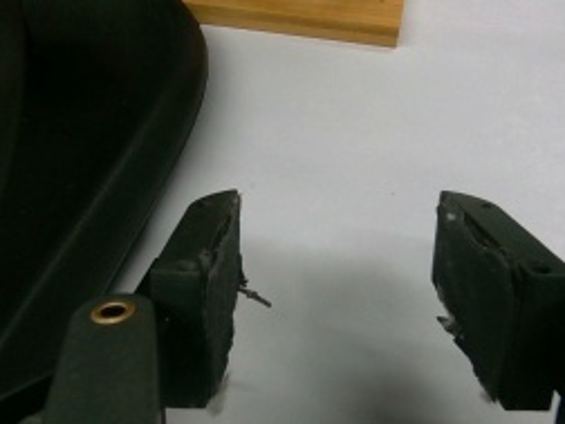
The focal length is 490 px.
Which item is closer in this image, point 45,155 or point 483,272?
point 483,272

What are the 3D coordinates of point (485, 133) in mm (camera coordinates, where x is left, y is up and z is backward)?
(-71, 27, -167)

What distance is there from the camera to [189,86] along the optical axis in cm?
16.2

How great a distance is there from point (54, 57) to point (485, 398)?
17.4cm

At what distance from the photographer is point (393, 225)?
14.6 centimetres

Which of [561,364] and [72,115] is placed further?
[72,115]

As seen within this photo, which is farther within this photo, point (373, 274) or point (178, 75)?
point (178, 75)

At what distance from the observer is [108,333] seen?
0.064 m

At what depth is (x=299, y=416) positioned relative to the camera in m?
0.116

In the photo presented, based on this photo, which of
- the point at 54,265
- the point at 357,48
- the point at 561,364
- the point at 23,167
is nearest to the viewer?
the point at 561,364

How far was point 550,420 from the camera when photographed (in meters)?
0.110

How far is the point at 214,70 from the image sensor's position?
19.2 centimetres

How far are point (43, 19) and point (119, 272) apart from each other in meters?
0.113

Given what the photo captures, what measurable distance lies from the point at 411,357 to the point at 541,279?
0.208 feet

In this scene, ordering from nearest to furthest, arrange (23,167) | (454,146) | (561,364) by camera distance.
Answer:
(561,364)
(23,167)
(454,146)

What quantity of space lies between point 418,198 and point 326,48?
8.2 centimetres

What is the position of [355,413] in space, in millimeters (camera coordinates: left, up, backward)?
(-17, -48, -116)

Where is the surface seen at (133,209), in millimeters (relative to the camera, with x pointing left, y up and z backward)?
(41, 1, -137)

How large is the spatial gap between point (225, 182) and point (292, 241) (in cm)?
3.1

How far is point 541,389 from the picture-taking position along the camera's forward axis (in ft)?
0.232

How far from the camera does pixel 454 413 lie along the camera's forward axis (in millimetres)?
115

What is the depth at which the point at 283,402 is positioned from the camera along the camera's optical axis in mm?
118

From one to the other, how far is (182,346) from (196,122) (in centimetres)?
11.5
